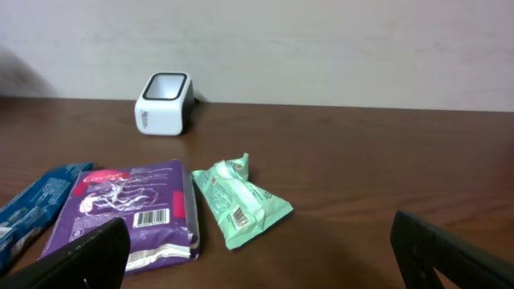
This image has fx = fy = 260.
Q1. Is the tool tip left of the purple pack?
A1. no

Q2. Is the tool tip left of the white label located at 150,217?
A2. no

Q3. Would the gripper still be short of the white label located at 150,217 after advancing 20 cm in the direction it points?
A3. no

Q4. Tell me how much farther the gripper must advance to line up with the purple pack. Use cm.
A4. 14.9 cm

Q5. Is the green packet inside 10 cm of the manipulator's finger tips?
A5. no

